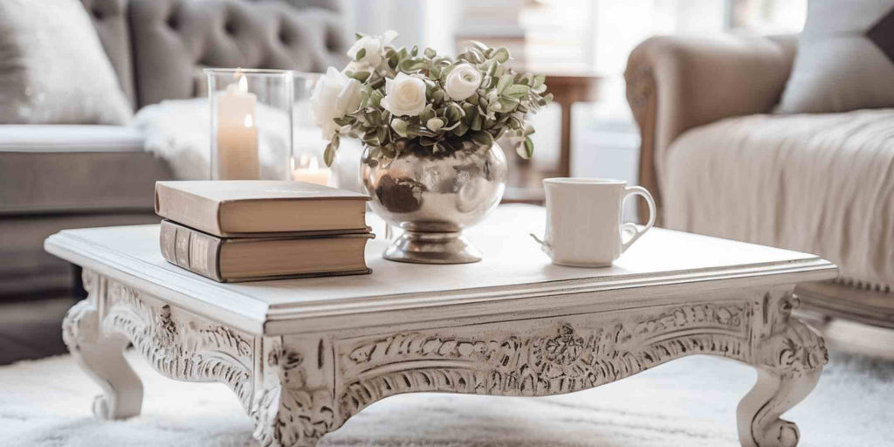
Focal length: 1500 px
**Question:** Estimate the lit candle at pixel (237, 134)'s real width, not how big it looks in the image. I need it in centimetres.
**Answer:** Around 4.7 centimetres across.

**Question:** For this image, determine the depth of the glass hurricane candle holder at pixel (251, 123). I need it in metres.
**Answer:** I'd estimate 1.793 metres.

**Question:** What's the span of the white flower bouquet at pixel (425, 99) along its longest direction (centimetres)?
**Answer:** Maybe 25.2 centimetres.

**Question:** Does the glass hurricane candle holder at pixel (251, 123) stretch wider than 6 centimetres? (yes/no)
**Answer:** yes

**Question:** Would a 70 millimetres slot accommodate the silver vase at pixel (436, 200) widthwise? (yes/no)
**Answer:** no

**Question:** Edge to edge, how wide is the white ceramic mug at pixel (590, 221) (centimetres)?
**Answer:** Probably around 9.3 centimetres.

